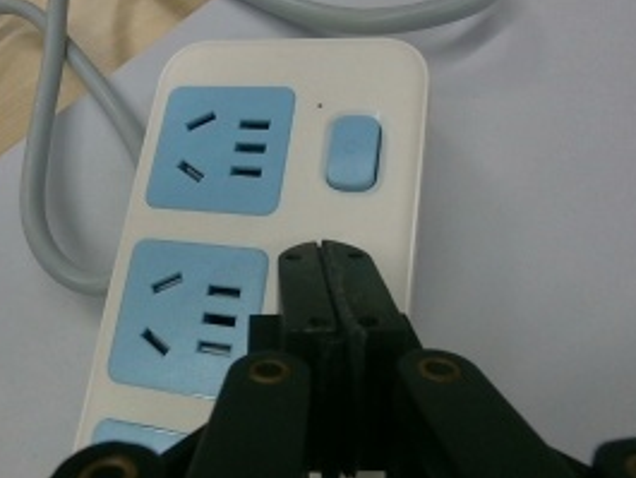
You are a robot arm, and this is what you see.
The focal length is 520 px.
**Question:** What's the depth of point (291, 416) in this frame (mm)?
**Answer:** ~62 millimetres

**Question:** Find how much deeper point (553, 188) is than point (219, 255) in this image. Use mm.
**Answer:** ~25 millimetres

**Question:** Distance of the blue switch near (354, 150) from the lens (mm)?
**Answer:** ~121 millimetres

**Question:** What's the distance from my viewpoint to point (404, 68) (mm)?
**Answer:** ~127 millimetres

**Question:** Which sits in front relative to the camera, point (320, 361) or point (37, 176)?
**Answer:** point (320, 361)

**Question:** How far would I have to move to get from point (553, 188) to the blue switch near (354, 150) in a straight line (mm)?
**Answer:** ~60 millimetres

